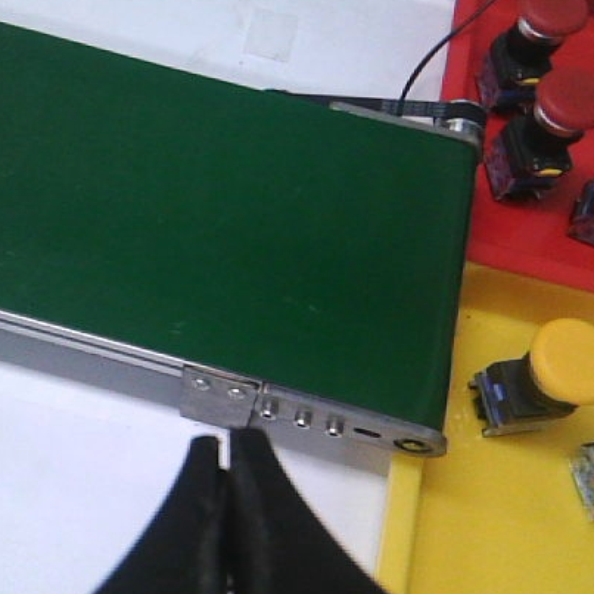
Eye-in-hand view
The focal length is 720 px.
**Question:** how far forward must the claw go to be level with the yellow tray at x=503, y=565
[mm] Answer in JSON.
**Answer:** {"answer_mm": 179}

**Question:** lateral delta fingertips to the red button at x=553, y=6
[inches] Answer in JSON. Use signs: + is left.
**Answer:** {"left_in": -6.8}

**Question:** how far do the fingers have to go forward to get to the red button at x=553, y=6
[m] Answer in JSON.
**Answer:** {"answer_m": 0.327}

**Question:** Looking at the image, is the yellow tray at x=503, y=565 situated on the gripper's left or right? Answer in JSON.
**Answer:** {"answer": "right"}

